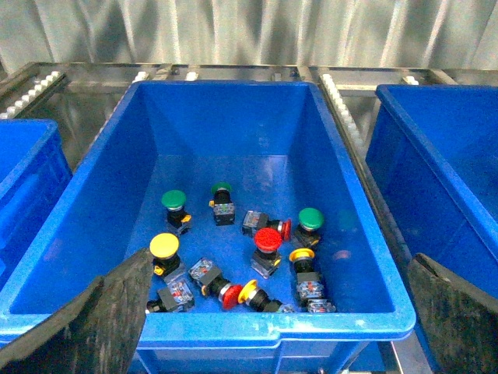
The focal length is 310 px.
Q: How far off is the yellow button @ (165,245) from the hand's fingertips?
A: approx 0.350 m
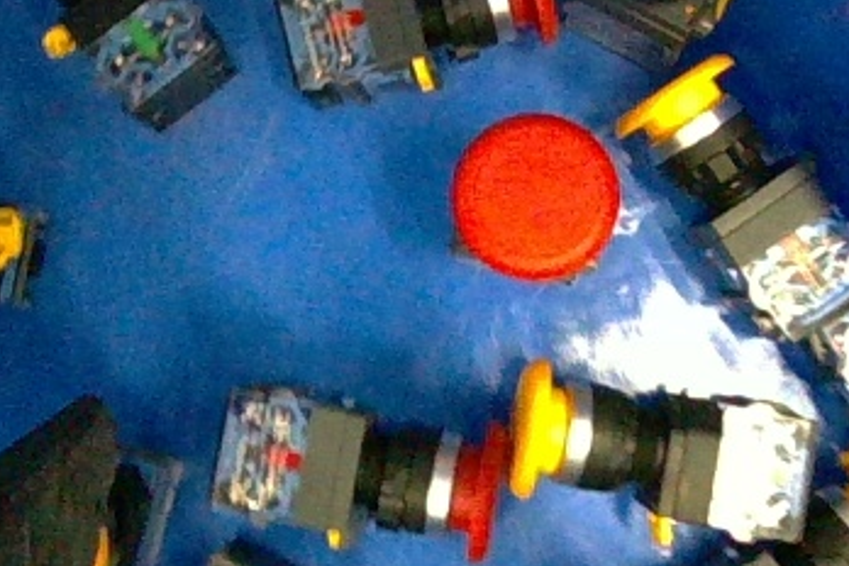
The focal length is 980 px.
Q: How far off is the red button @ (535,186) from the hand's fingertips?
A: approx 0.122 m
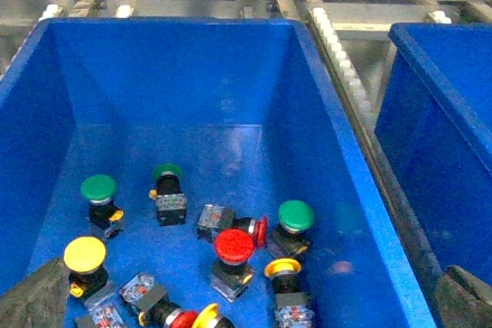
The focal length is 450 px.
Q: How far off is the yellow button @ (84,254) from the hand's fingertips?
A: approx 0.349 m
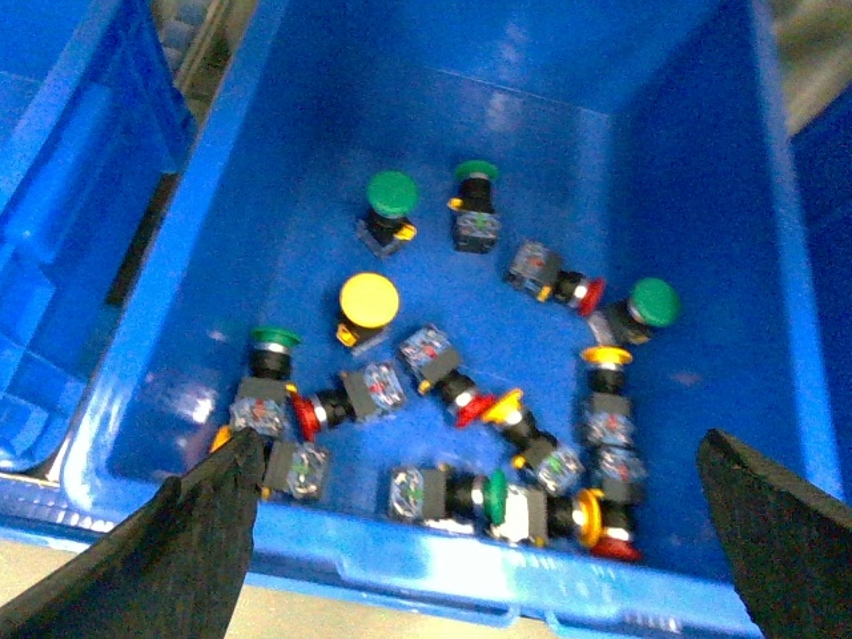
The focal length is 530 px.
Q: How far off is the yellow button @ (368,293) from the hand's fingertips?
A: approx 0.263 m
